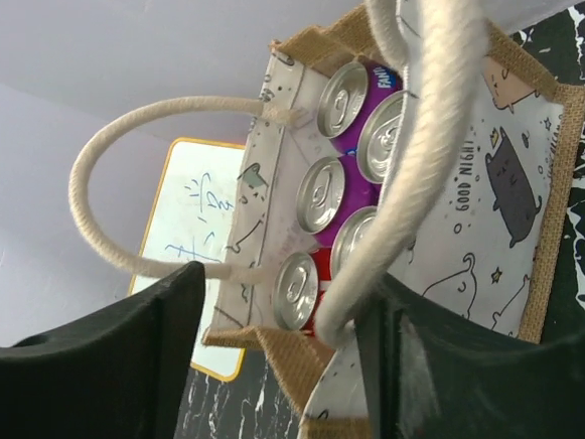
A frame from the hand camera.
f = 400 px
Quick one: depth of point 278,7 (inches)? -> 14.1 inches.
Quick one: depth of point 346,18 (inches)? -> 8.3 inches.
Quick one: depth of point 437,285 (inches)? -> 7.2 inches.
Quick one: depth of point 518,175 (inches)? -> 8.3 inches.
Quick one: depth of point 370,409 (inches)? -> 4.5 inches.
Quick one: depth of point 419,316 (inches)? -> 3.5 inches.
